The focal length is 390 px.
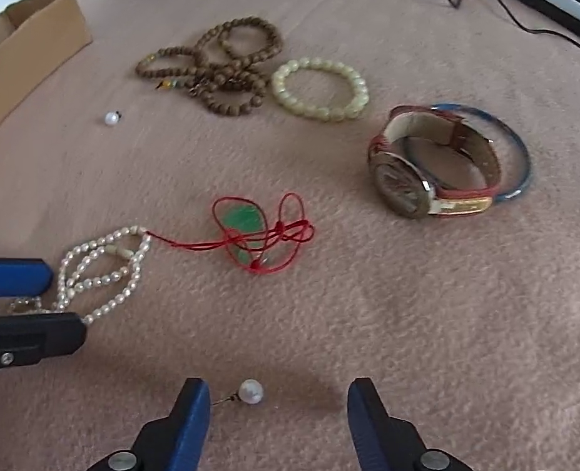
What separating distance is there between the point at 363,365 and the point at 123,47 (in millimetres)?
312

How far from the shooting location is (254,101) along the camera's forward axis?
20.5 cm

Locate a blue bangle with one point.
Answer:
[515,148]

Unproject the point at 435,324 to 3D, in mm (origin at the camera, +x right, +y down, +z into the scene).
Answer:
(54, 32, 133)

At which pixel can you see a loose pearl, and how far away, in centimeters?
[252, 392], 12.1 centimeters

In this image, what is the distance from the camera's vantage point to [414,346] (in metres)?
0.129

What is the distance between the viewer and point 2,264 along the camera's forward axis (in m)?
0.136

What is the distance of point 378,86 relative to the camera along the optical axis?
0.699 feet

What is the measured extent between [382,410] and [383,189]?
0.098m

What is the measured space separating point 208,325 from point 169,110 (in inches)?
5.56

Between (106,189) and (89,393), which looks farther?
(106,189)

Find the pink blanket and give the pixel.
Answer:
[505, 342]

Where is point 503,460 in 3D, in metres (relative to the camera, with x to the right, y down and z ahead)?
(0.076, 0.075, 0.102)

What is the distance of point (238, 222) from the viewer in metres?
0.164

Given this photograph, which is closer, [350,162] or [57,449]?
[57,449]

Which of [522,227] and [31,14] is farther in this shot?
[31,14]

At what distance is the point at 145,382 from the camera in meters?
0.129

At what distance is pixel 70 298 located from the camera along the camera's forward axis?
15.1cm

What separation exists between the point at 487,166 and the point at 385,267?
0.233 ft

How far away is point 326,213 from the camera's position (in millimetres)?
163
